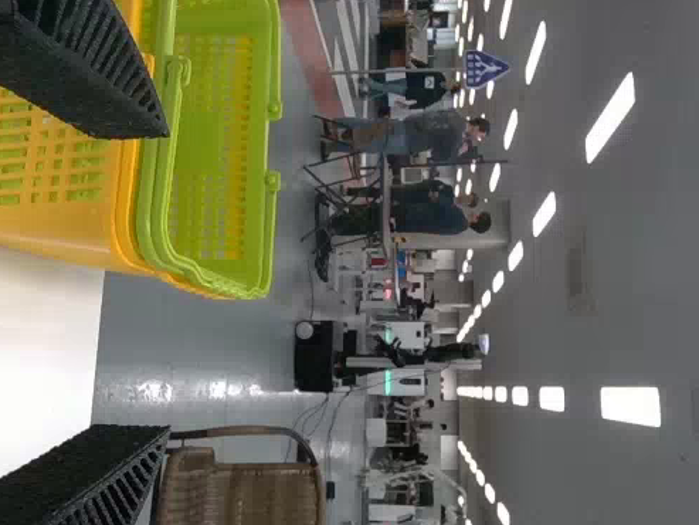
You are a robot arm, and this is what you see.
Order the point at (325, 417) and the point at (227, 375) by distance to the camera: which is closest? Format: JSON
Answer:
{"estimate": "point at (227, 375)"}
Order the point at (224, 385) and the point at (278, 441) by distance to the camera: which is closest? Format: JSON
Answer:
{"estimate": "point at (224, 385)"}
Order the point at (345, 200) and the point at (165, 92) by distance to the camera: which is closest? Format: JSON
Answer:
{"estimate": "point at (165, 92)"}
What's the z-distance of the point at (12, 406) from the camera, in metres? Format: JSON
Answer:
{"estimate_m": 0.54}
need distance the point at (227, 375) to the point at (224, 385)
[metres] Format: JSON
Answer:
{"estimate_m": 0.07}
